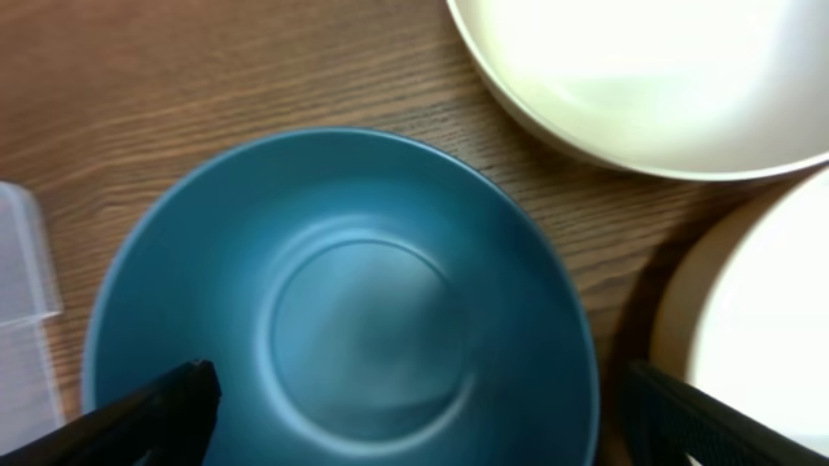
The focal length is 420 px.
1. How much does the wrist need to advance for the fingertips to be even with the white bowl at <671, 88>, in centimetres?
Around 12.3 centimetres.
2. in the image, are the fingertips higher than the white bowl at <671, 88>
No.
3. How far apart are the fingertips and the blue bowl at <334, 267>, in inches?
Around 4.4 inches.
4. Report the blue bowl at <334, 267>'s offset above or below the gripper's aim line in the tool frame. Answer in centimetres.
Down: 2.7 centimetres.
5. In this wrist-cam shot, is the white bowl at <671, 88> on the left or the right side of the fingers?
Right.
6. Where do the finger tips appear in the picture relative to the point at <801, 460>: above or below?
Above.
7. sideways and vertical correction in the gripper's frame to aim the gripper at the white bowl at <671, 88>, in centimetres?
Right: 11.4 centimetres, up: 5.2 centimetres.
